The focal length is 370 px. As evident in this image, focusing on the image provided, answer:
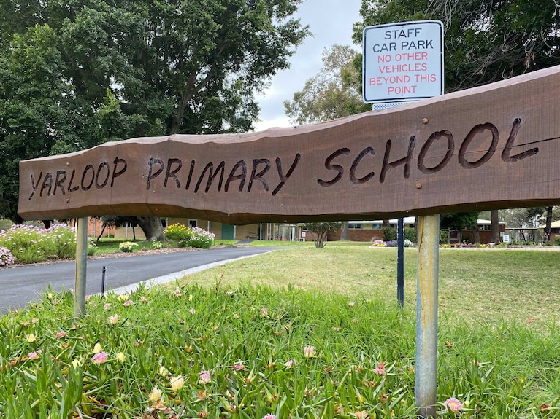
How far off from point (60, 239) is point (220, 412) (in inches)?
424

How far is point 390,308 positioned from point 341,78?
22.1m

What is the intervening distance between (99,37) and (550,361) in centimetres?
1509

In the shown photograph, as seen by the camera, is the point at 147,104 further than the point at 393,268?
Yes

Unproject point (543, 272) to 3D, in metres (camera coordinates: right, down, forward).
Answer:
(4.75, 1.14, 6.58)

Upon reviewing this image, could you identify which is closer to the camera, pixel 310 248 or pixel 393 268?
pixel 393 268

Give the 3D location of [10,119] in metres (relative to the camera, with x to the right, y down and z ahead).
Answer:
(-9.34, -3.12, 13.09)

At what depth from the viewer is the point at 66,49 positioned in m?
13.9

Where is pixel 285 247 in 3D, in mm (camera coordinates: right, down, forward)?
(285, 1807, 17686)

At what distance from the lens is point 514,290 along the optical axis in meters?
4.84

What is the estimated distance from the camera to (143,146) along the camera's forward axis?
2244mm

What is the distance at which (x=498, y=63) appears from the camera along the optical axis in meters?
7.05

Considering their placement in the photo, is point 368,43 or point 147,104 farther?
point 147,104

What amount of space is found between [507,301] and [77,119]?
15110mm

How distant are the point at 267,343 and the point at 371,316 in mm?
840

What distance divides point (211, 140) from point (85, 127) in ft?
47.8

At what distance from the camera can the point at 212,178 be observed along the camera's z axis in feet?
6.53

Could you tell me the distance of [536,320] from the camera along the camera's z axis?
3215 mm

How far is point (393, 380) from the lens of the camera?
173cm

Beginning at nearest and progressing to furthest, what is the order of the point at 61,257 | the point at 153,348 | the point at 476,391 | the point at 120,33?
the point at 476,391, the point at 153,348, the point at 61,257, the point at 120,33

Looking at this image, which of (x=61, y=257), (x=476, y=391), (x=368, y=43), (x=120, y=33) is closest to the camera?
(x=476, y=391)

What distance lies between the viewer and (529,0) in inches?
212

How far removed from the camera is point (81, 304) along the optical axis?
9.03 ft
